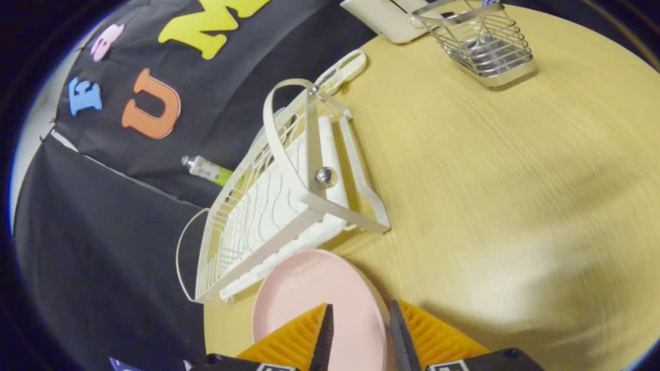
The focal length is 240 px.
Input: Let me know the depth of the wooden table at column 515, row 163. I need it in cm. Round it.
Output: 14
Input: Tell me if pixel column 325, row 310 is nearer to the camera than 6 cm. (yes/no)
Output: no
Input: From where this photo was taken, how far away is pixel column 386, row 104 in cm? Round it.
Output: 31
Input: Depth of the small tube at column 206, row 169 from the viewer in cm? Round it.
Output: 61
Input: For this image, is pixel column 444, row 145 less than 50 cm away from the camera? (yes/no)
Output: yes
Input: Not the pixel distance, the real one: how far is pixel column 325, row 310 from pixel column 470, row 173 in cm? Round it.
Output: 16
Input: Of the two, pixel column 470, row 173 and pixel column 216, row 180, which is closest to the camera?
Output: pixel column 470, row 173
